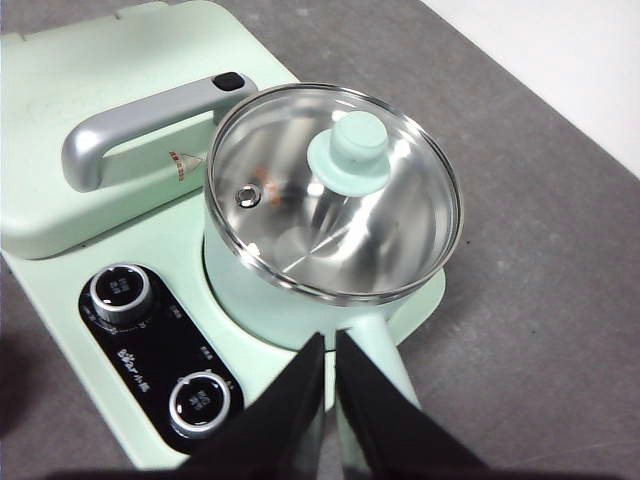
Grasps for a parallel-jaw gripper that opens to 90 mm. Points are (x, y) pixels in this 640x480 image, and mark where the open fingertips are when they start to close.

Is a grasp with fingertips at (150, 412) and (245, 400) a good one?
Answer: Yes

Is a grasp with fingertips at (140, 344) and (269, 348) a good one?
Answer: No

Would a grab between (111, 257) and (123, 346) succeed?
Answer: Yes

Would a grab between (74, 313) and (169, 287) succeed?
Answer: Yes

